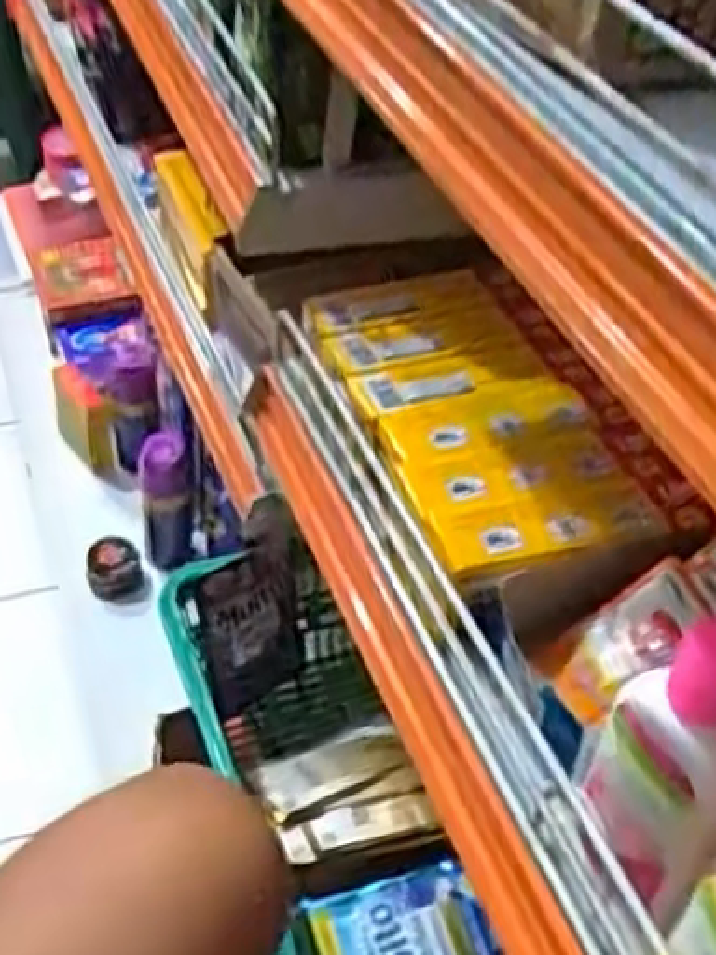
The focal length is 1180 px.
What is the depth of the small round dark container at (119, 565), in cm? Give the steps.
Endpoints: (115, 536), (115, 603)
Actual size ≈ 6.9 cm
Size in the image = 603 - 536 = 67 px
Depth = focal length * actual size / size in the image = 1180 * 6.9 / 67 = 121.5 cm
